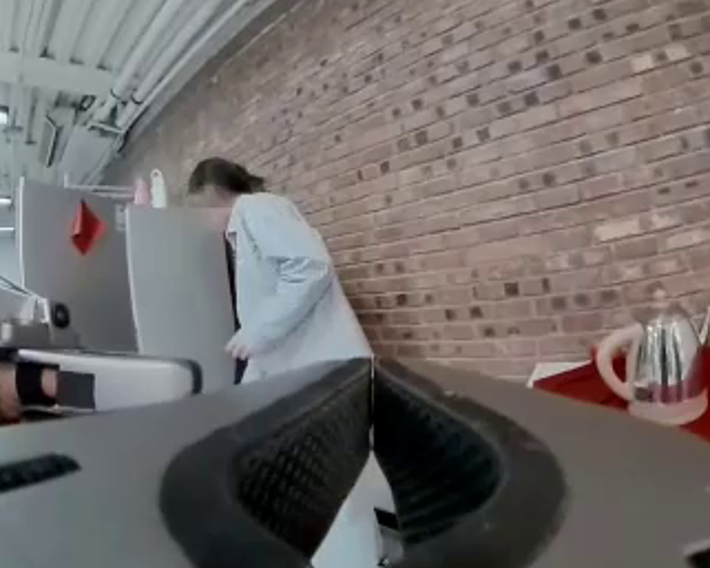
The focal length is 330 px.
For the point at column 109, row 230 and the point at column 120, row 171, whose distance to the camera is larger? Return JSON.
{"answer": "point at column 120, row 171"}
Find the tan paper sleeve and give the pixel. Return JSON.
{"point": null}
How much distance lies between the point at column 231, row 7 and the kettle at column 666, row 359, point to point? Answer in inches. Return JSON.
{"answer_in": 83.2}
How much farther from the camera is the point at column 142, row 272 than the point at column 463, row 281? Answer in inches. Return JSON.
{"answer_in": 11.5}
